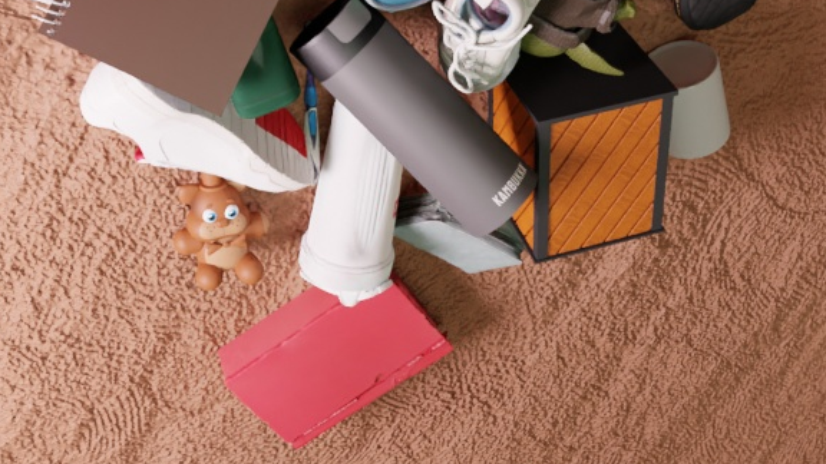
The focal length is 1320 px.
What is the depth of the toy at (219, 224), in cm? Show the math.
Opposite edges: (210, 174), (210, 291)
Physical size across the line of sight ≈ 11.3 cm
Size in the image = 291 - 174 = 117 px
Depth = focal length · physical size / size in the image = 1320 · 11.3 / 117 = 127.5 cm
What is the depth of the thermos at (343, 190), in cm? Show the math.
Opposite edges: (360, 123), (341, 303)
Physical size across the line of sight ≈ 17.8 cm
Size in the image = √((360 - 341)² + (303 - 123)²) = 181 px
Depth = focal length · physical size / size in the image = 1320 · 17.8 / 181 = 129.8 cm
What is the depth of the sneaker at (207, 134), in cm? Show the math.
Opposite edges: (78, 102), (315, 164)
Physical size across the line of sight ≈ 22.3 cm
Size in the image = √((315 - 78)² + (164 - 102)²) = 245 px
Depth = focal length · physical size / size in the image = 1320 · 22.3 / 245 = 120.1 cm
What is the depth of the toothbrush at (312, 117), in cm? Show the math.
Opposite edges: (312, 73), (314, 167)
Physical size across the line of sight ≈ 8.9 cm
Size in the image = √((314 - 312)² + (167 - 73)²) = 94 px
Depth = focal length · physical size / size in the image = 1320 · 8.9 / 94 = 125.0 cm
